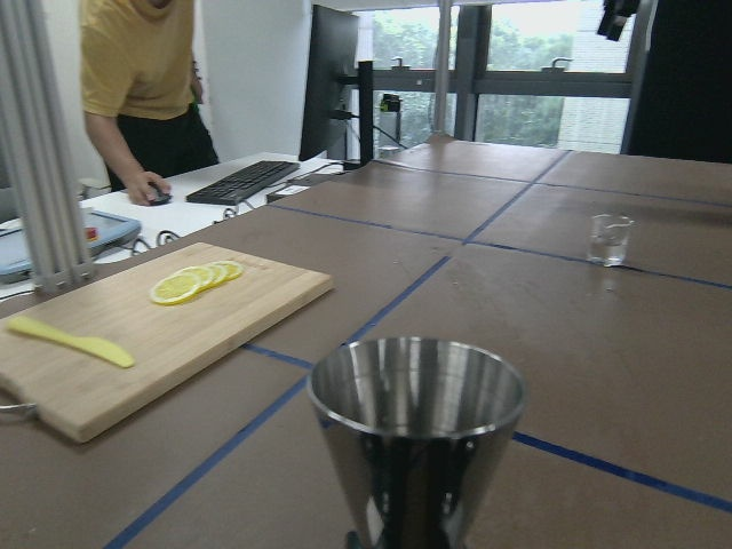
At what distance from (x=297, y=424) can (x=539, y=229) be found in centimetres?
57.7

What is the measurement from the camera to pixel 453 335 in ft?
1.832

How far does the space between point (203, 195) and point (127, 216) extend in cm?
19.5

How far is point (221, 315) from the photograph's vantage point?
0.567 metres

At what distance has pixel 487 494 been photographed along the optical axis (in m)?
0.364

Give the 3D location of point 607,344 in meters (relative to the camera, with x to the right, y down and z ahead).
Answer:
(0.244, 0.068, 0.538)

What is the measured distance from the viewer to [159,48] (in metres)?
1.544

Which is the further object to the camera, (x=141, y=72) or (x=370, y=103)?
(x=141, y=72)

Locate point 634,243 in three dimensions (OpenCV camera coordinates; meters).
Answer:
(0.402, -0.052, 0.800)

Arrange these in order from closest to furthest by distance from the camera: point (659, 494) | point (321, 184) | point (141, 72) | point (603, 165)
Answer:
1. point (659, 494)
2. point (321, 184)
3. point (603, 165)
4. point (141, 72)

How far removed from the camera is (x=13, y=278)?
929mm

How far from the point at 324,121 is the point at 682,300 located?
889mm

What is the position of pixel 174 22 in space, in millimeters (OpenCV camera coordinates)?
(-563, -748, 1554)

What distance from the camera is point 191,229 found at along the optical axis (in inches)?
46.75

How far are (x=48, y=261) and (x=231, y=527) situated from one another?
17.60 inches

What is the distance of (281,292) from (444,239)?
31.2cm

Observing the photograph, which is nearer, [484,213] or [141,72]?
[484,213]

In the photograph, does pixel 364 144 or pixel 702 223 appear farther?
pixel 364 144

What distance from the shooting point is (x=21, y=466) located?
1.287 ft

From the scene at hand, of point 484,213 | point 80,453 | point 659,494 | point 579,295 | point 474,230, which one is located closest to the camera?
point 659,494

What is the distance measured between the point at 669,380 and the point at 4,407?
0.577 metres

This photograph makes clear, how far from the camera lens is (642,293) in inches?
25.43

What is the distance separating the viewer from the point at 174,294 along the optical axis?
0.601m
